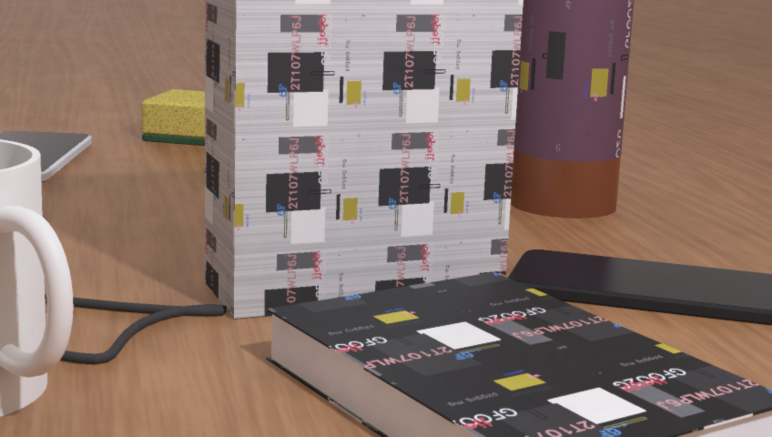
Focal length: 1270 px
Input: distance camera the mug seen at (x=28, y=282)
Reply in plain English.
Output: The camera sees the mug seen at (x=28, y=282) at a depth of 52.1 centimeters.
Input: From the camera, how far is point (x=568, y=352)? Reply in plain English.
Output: Relative to the camera, point (x=568, y=352) sits at a depth of 54.5 centimeters.
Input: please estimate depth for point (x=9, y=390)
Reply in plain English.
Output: Point (x=9, y=390) is at a depth of 52.0 centimeters.
